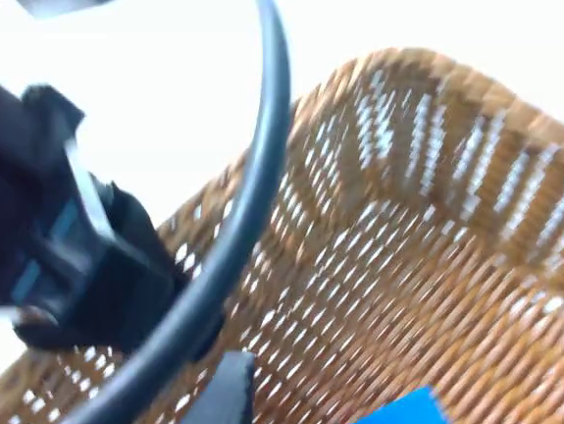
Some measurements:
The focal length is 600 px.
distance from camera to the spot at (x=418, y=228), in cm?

Maybe 40 centimetres.

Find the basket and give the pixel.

(x=435, y=230)

